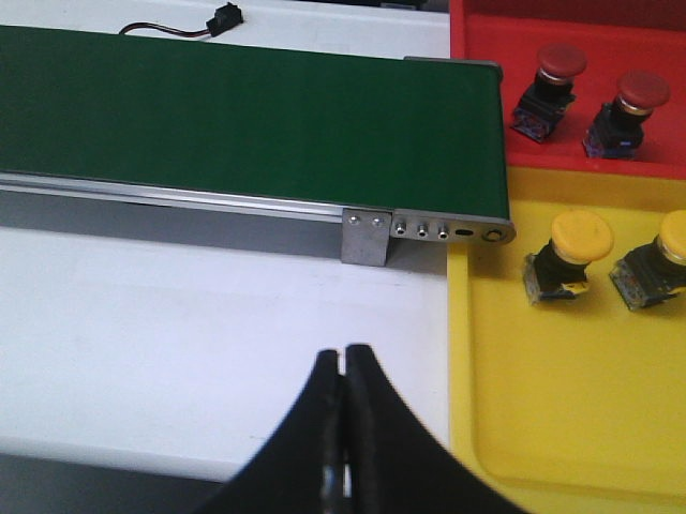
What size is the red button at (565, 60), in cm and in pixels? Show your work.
Actual size ≈ 3.6 cm
Endpoints: (538, 60), (585, 60)
Size in the image = 585 − 538 = 47 px
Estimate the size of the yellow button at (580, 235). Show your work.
Actual size ≈ 3.6 cm
Endpoints: (553, 243), (609, 227)
Size in the image = √((609 − 553)² + (243 − 227)²) = 58 px
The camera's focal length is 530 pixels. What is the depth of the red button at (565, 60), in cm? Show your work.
Distance from the camera = focal length × actual size ÷ size in the image = 530 × 3.6 ÷ 47 = 40.6 cm
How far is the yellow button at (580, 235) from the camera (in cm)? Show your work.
Distance from the camera = focal length × actual size ÷ size in the image = 530 × 3.6 ÷ 58 = 32.9 cm
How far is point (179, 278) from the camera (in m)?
0.396
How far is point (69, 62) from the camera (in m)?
0.415
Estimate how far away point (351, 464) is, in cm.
8.8
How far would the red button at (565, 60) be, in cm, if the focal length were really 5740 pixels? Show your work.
Distance from the camera = focal length × actual size ÷ size in the image = 5740 × 3.6 ÷ 47 = 439.7 cm
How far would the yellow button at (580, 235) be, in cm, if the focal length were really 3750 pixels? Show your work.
Distance from the camera = focal length × actual size ÷ size in the image = 3750 × 3.6 ÷ 58 = 232.8 cm
